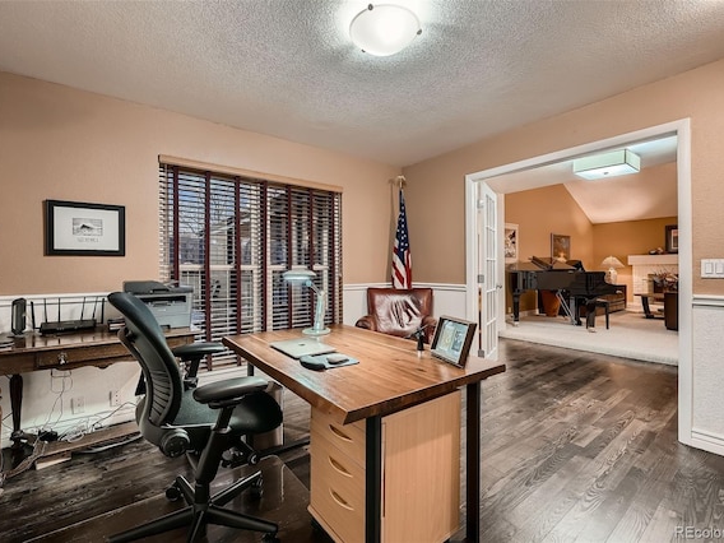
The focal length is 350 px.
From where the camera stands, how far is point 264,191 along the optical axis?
3.38 metres

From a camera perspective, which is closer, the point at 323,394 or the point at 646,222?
the point at 323,394

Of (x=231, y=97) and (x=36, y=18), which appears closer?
(x=36, y=18)

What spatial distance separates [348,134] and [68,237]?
7.95 feet

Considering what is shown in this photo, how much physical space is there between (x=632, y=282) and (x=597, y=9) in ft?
31.7

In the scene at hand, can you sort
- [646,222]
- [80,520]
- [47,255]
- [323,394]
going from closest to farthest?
[323,394]
[80,520]
[47,255]
[646,222]

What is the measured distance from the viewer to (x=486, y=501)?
178 centimetres

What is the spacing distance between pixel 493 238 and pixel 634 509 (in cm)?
297

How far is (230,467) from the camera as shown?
202cm

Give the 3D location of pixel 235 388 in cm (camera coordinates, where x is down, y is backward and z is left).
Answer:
(42, -126, 46)

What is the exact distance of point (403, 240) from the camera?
422cm

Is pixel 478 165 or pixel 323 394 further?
pixel 478 165

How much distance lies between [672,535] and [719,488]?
63 cm

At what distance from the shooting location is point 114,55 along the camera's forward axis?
2.08 meters

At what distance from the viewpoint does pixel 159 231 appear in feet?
9.26

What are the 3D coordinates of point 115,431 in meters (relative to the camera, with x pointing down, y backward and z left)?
(1.10, -2.36, 1.69)

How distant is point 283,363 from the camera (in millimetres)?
1634

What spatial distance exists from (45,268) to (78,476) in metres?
1.37

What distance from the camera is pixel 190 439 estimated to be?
4.37ft

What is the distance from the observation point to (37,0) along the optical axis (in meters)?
1.65

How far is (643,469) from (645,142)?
2165 mm

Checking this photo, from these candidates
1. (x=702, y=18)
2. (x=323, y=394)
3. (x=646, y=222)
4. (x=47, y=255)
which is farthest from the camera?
(x=646, y=222)

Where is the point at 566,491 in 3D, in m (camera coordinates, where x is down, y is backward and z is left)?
(1.13, -1.86, -1.05)
